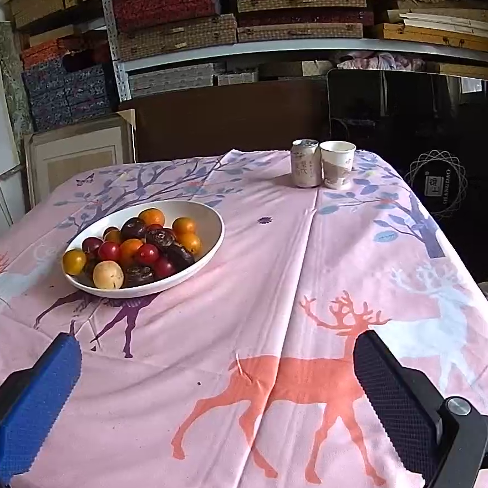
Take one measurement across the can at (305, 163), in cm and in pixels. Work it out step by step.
Physical size ~ 9.9 cm
Edge pixels: (305, 139), (305, 187)
Apparent size = 187 - 139 = 48 px
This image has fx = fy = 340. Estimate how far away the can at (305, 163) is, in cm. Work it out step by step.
Distance = focal length * physical size / apparent size = 340 * 9.9 / 48 = 70.1 cm
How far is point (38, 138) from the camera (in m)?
1.557
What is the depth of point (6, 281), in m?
0.515
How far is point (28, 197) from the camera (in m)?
1.707
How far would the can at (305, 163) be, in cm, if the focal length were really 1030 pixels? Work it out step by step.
Distance = focal length * physical size / apparent size = 1030 * 9.9 / 48 = 212.4 cm
